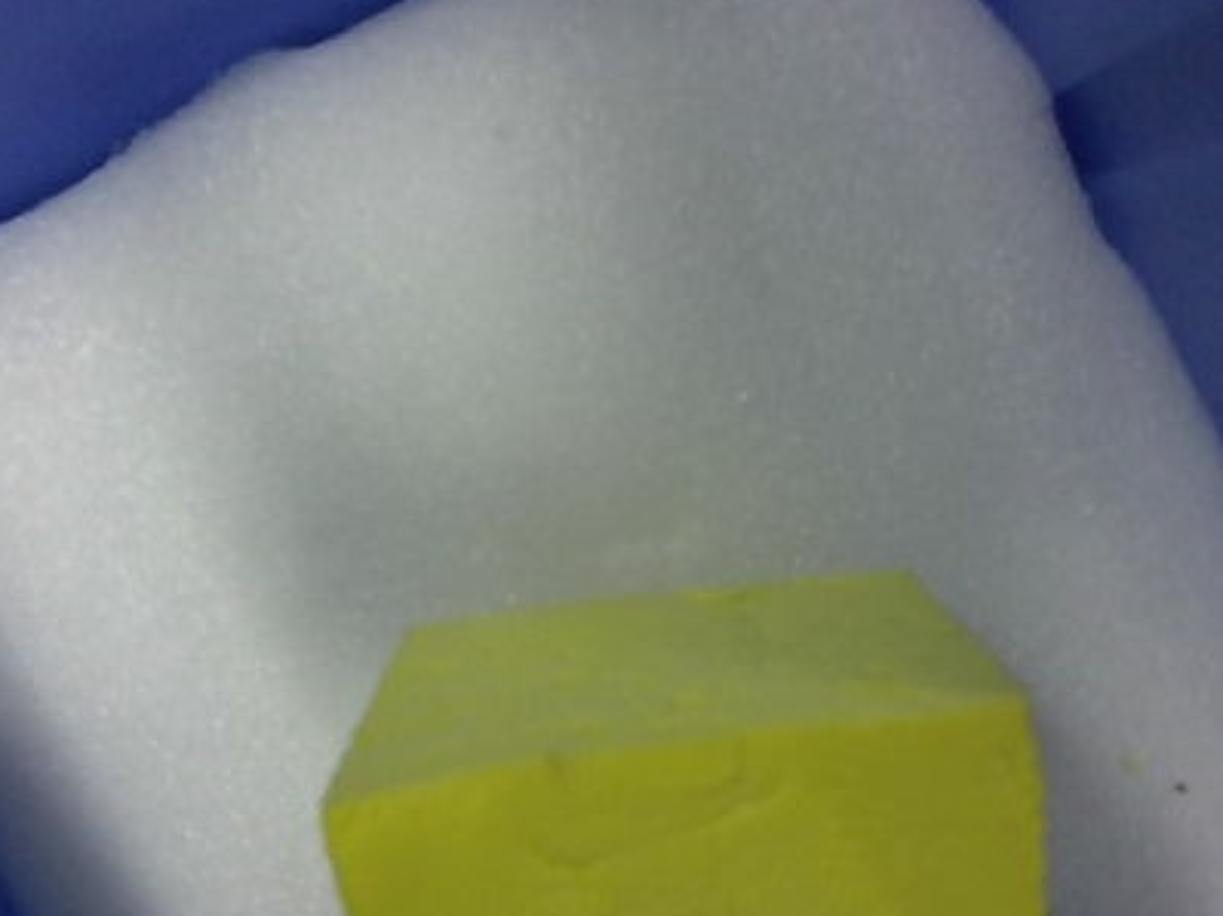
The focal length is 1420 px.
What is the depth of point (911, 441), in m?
0.19
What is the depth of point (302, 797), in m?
0.19
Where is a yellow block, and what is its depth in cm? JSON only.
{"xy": [699, 877], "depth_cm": 11.7}
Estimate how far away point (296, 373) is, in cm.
18.9
